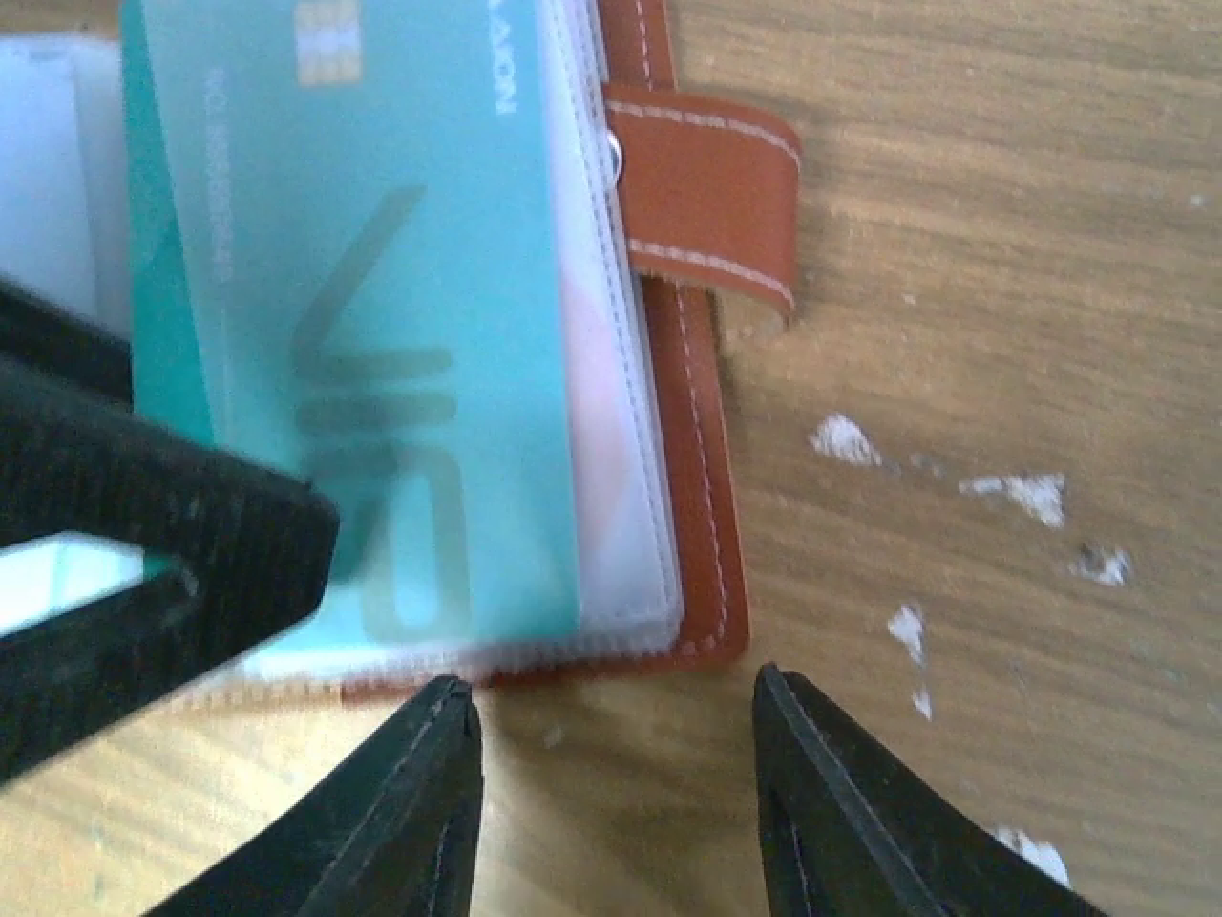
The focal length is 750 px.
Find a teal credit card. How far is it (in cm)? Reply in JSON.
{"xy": [346, 272], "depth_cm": 9.1}
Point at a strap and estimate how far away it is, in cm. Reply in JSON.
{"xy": [711, 182], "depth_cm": 8.9}
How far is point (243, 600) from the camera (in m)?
0.075
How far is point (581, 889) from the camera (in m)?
0.101
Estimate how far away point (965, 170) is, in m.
0.098
